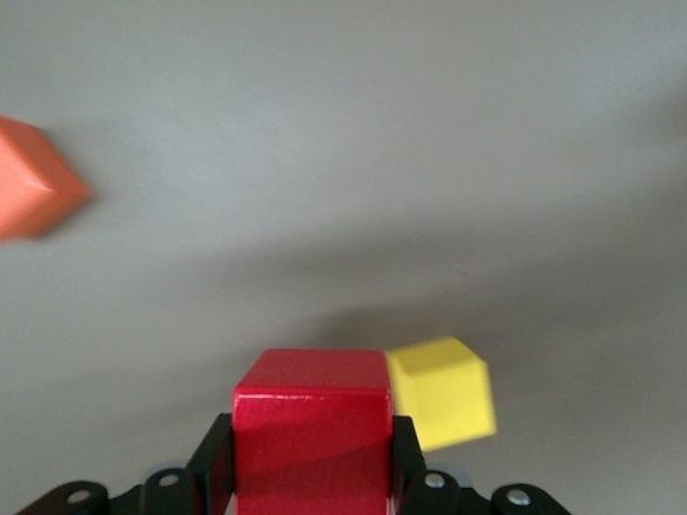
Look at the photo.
Input: Please report the distance between the lens and point (315, 387).
Output: 14.3 cm
Input: Does point (159, 103) fall at a range of less than 16 cm from the camera?
Output: no
Input: How much distance separates the camera from the orange cube at (13, 193)?
Output: 22.7 cm
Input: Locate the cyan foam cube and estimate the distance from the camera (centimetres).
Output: I can't find the cyan foam cube in this picture.
